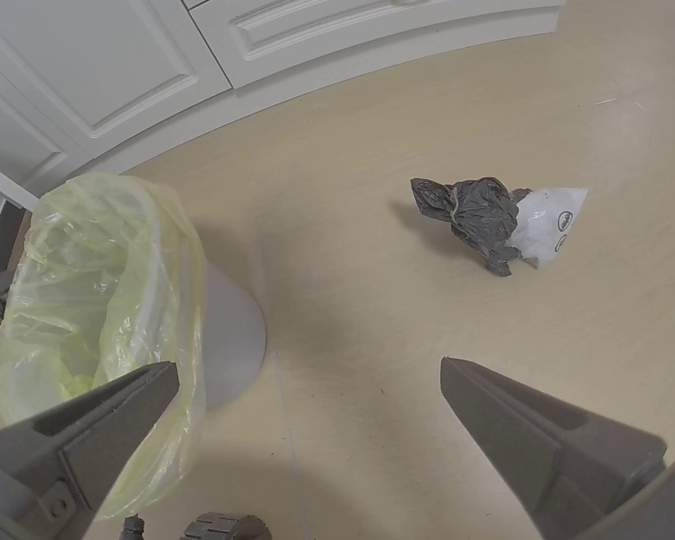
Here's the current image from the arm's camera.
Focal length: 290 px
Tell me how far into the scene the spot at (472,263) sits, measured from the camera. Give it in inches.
14.2 inches
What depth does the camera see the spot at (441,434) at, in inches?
12.0 inches
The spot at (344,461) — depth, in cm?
31.3 centimetres
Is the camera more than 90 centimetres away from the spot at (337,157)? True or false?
false
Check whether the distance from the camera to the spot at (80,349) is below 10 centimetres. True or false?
false
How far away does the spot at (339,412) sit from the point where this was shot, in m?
0.334 metres
